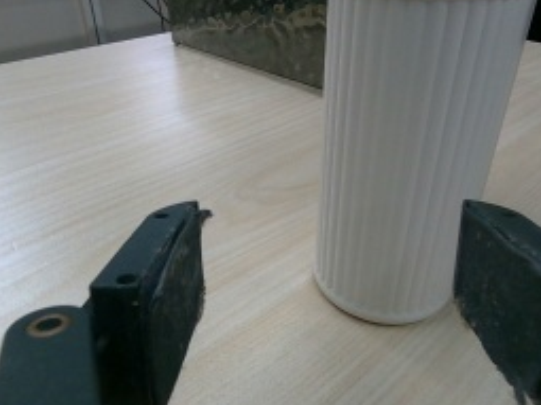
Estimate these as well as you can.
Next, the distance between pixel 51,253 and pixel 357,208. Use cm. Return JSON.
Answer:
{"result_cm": 14.6}
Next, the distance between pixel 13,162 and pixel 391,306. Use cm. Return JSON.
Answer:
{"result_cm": 24.4}
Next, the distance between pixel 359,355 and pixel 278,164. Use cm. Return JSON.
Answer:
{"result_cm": 14.4}
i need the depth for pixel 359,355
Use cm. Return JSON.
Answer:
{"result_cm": 16.6}
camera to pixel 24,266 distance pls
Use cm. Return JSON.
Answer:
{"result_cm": 21.1}
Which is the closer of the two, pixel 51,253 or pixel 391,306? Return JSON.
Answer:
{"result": "pixel 391,306"}
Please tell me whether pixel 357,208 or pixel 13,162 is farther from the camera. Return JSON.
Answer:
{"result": "pixel 13,162"}
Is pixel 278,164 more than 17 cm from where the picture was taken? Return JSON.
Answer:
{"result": true}
